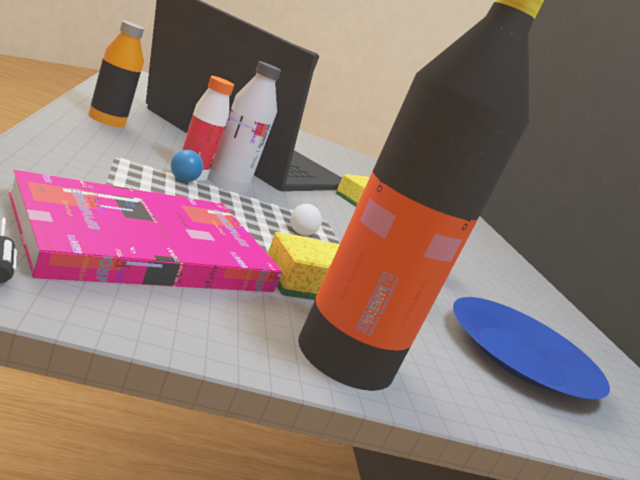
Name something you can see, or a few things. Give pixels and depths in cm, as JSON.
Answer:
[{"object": "bottle", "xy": [209, 122], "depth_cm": 73.0}, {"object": "book", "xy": [134, 237], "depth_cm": 48.9}]

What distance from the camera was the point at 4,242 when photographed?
416mm

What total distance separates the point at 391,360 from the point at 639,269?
0.54 m

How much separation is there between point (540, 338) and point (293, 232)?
12.64 inches

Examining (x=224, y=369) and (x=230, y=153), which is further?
(x=230, y=153)

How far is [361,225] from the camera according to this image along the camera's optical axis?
435mm

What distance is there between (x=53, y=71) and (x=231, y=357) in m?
3.93

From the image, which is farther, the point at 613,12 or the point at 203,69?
the point at 613,12

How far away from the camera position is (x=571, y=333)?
790mm

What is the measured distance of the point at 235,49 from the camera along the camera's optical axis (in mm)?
833

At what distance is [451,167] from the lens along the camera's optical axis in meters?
0.40

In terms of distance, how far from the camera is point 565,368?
651 millimetres

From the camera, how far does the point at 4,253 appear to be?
403 mm

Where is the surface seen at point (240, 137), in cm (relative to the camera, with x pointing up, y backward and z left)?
(13.0, -74.4, 10.1)

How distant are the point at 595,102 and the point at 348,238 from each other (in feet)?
2.54

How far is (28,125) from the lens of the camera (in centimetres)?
69.9

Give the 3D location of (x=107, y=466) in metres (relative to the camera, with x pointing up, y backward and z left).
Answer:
(-0.453, -1.169, 0.425)

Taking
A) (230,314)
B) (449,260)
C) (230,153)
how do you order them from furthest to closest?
(230,153)
(230,314)
(449,260)
